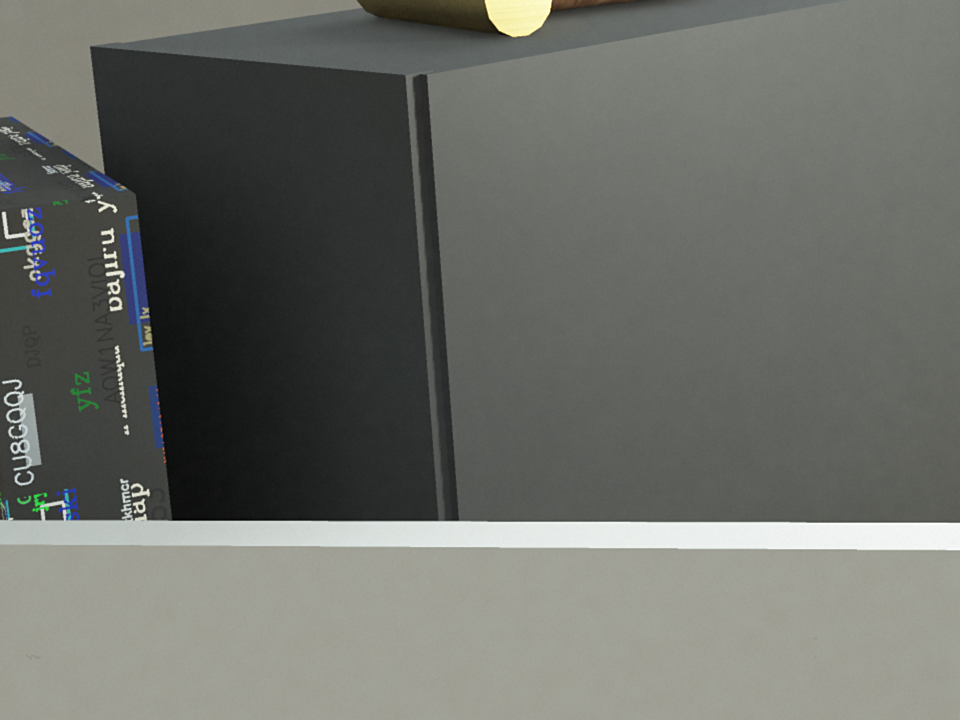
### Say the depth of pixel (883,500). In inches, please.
Roughly 33 inches.

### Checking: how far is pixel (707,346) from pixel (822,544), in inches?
It comes to 8 inches.

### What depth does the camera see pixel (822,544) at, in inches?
Its depth is about 21 inches.

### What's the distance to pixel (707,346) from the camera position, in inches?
I'd estimate 29 inches.

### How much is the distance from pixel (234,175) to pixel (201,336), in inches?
Best guess: 3 inches.

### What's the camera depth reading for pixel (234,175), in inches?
Approximately 28 inches.

